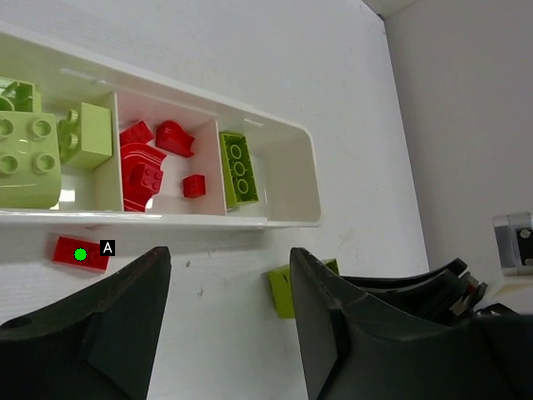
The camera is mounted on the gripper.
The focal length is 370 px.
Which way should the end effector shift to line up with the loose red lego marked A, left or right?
left

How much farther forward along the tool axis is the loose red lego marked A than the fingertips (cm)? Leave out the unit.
4.4

